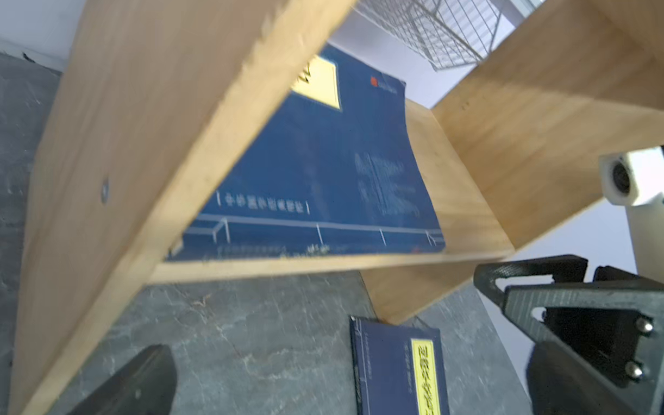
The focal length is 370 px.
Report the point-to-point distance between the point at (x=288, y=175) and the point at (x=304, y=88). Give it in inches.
Straight line: 2.4 inches.
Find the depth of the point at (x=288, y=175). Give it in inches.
The depth is 7.3 inches.
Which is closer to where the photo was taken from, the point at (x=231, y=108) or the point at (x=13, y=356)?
Pretty sure it's the point at (x=231, y=108).
